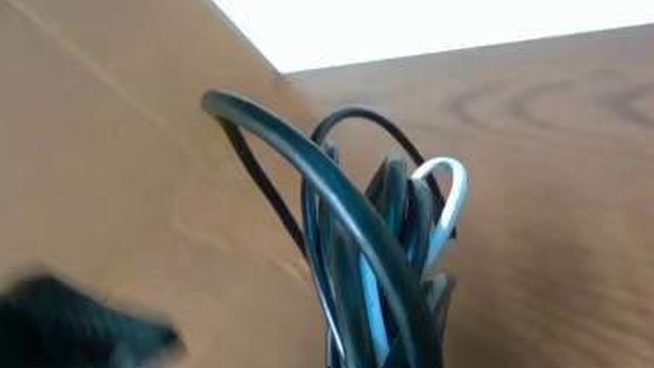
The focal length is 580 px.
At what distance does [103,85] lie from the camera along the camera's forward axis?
944 millimetres

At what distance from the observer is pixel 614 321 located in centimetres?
36.2

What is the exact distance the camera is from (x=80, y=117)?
93.0 centimetres

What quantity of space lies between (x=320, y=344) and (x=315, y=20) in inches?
20.56

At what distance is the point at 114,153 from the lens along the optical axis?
961 millimetres

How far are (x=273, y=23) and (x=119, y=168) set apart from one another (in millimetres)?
341

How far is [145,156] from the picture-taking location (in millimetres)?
987

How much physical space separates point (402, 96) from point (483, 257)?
0.319 meters

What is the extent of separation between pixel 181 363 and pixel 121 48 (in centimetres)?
52.5

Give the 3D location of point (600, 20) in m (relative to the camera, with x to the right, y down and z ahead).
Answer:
(0.271, -0.162, 0.556)

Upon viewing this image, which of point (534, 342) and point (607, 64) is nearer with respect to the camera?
point (534, 342)

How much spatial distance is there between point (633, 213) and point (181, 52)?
80.0 cm

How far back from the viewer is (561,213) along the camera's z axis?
45.0 centimetres

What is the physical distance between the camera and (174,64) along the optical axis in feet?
3.287

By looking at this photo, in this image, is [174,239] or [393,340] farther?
[174,239]

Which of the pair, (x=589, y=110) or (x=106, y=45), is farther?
(x=106, y=45)

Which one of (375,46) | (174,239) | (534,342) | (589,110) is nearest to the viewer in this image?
(534,342)

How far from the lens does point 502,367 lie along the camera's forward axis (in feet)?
1.296

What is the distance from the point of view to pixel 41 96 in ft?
2.954

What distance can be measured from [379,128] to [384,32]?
165 mm

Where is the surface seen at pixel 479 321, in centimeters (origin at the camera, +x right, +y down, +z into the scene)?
(12.1, 10.8, 43.5)

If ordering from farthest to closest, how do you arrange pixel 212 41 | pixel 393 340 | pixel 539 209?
pixel 212 41
pixel 539 209
pixel 393 340

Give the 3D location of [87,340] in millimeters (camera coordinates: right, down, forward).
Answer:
(-103, 68, 255)
